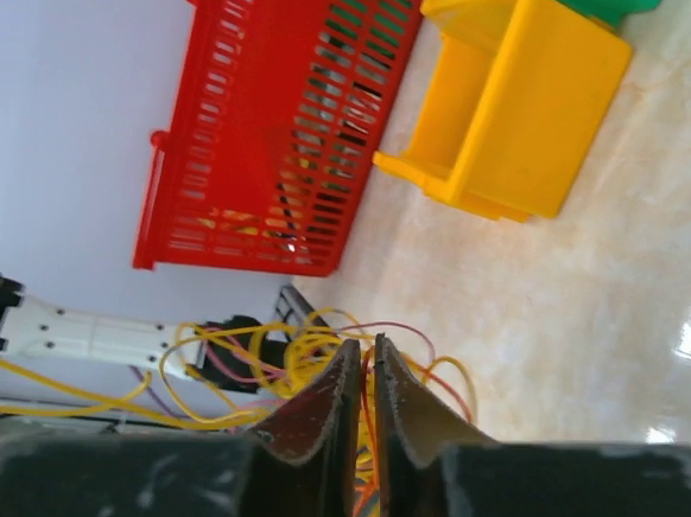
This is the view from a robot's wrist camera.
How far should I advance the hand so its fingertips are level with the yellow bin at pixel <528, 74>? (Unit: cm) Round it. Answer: approximately 15 cm
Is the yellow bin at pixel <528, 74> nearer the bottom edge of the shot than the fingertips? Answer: no
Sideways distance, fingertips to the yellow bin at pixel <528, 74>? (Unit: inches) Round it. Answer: right 3 in
